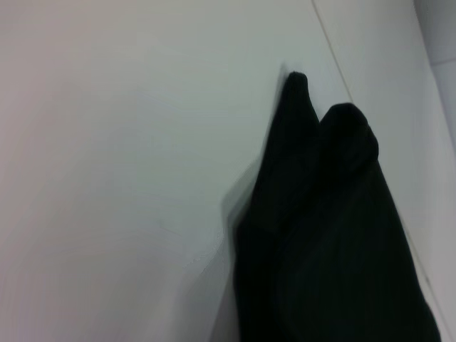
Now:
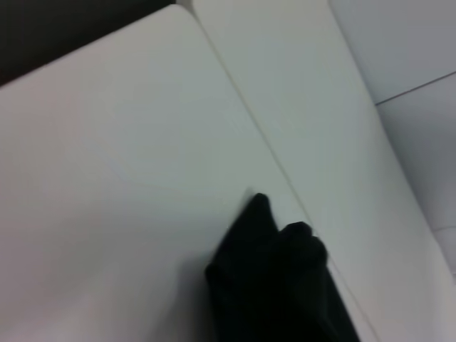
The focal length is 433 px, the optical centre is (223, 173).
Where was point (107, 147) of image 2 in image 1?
out of view
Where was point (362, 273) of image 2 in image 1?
[356, 70]
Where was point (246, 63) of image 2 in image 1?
out of view
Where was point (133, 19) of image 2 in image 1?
out of view
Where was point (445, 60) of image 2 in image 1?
out of view
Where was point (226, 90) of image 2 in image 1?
out of view
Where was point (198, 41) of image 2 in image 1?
out of view
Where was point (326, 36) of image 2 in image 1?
out of view
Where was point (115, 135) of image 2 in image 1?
out of view
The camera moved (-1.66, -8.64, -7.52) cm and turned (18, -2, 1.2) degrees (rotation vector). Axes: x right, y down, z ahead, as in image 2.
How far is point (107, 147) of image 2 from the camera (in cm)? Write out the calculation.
Match in image 1: out of view, so can't triangulate
Estimated depth ~ 23.5 cm
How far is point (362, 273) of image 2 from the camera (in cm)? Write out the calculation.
Match in image 1: (356, 70)
Lens distortion: small
Without the rotation = (356, 70) rotated by (-18, 2, -1.2) degrees = (368, 205)
Shift in y = 205 - 273 = -68 px
Pixels from centre = 205 - 173 = 32 px
Depth = (focal length * move down - pixels from centre * move ahead) / shift = (433 * (-8.64) - 32 * (-7.52)) / (-68) = (-3741.12 - (-240.64)) / (-68) = -3500.48 / (-68) = 51.5 cm
